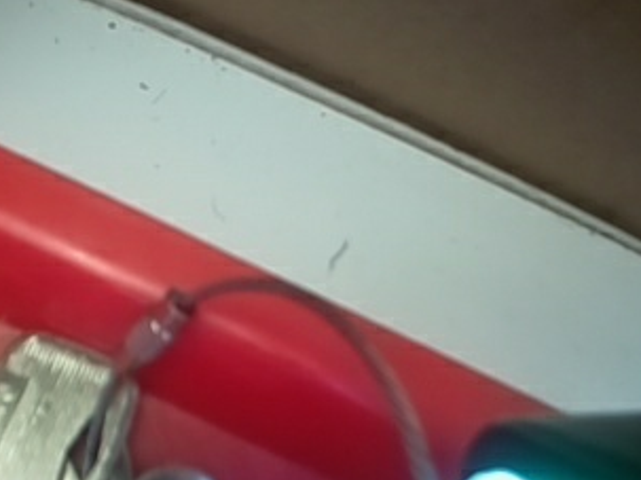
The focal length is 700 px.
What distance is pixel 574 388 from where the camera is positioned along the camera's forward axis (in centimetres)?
11.7

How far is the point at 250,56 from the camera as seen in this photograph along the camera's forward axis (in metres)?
0.119

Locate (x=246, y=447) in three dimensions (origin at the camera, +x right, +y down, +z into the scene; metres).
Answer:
(-0.010, 0.028, 0.092)

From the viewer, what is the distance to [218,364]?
84 millimetres

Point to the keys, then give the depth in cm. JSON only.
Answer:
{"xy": [62, 478], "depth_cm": 8.0}

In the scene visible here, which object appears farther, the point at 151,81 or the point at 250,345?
the point at 151,81

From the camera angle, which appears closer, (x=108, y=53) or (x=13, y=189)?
(x=13, y=189)

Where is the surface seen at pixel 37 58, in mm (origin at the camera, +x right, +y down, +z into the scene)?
(-46, -30, 110)

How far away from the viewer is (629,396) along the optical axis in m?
0.119

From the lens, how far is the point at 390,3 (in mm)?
105

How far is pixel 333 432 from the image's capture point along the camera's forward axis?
0.087 m

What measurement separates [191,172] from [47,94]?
0.088 ft

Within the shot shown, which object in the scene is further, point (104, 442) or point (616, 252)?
point (616, 252)

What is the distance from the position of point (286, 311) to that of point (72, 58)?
2.39 inches

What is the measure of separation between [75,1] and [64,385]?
6.8 cm

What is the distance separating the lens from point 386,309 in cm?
11.2

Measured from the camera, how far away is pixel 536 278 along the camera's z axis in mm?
122
